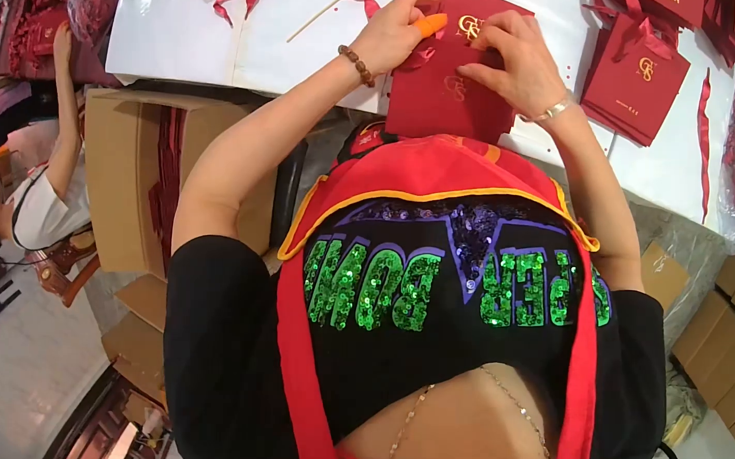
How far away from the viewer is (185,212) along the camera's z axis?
253mm

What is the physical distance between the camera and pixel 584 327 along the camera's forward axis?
143 mm

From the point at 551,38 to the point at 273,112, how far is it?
1.232ft

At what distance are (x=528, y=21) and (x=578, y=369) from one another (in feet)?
0.962

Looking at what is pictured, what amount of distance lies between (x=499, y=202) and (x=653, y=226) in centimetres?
198.0

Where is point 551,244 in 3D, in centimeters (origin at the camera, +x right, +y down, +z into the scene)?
(11.0, 1.1, 16.9)

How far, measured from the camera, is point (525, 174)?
0.281 meters

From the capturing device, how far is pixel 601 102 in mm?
318

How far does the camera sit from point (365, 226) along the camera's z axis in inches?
7.11

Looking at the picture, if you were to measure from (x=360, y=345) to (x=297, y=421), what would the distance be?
55 mm

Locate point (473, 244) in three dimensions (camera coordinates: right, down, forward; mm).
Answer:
(61, 9, 178)

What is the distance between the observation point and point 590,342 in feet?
0.463

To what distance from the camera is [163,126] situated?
697mm

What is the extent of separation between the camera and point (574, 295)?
15.9 cm

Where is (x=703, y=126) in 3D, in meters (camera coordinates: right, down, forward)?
(0.577, -0.171, 0.292)

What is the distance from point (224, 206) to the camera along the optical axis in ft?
0.865
